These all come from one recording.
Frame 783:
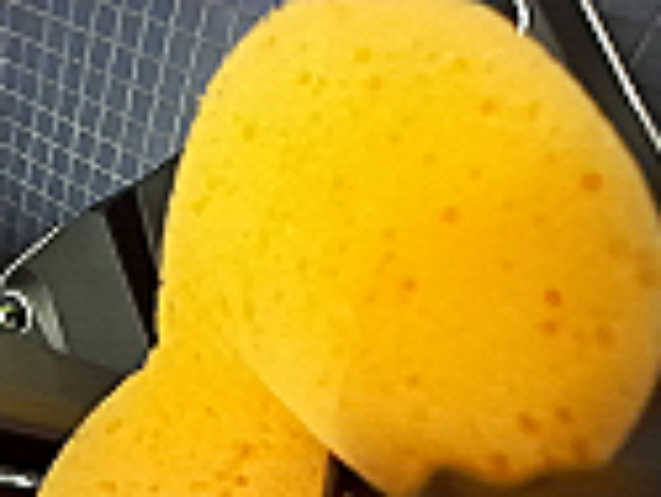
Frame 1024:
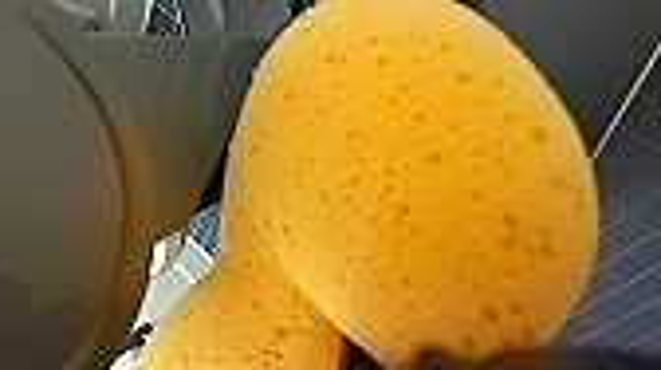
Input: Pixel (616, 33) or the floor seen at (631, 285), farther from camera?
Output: the floor seen at (631, 285)
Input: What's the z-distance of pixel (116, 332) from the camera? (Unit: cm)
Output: about 8.9 centimetres
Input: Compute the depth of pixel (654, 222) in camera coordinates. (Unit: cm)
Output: about 52.2 centimetres
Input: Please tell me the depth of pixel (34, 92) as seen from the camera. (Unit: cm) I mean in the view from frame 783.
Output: about 80.7 centimetres
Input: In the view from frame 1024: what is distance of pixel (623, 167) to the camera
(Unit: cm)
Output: about 51.2 centimetres
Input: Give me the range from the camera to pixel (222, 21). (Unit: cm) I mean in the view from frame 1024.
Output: about 54.4 centimetres
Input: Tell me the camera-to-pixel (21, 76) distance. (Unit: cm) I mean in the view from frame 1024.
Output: about 7.1 centimetres
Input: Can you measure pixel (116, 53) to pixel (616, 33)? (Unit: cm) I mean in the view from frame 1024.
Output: about 39.0 centimetres
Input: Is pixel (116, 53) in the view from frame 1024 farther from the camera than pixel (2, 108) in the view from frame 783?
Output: no
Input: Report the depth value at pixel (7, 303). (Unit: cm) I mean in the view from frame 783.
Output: about 49.3 centimetres
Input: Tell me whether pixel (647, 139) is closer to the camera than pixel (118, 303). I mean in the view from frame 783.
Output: yes
